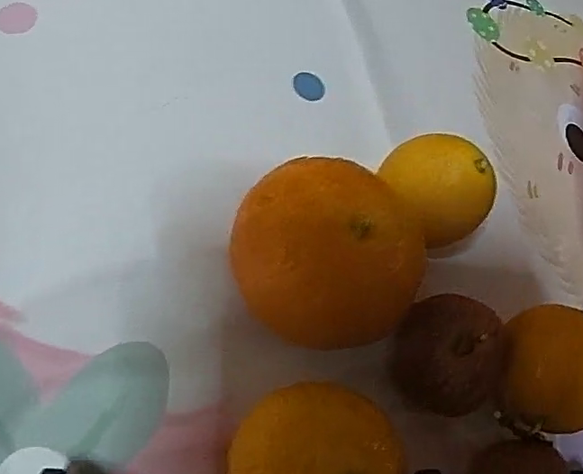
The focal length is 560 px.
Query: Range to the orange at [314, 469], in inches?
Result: 4.0
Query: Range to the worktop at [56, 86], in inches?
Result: 5.5
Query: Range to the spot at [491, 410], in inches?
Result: 6.3
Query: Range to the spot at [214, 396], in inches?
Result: 5.1
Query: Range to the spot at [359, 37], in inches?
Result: 7.2
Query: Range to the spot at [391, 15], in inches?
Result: 7.6
